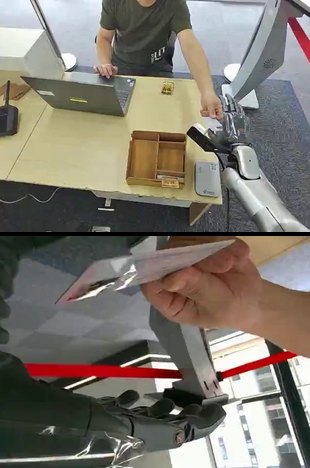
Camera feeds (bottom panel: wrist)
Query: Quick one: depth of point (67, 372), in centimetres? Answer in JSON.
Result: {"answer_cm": 75.6}
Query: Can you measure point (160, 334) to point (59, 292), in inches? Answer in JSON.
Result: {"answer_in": 40.9}
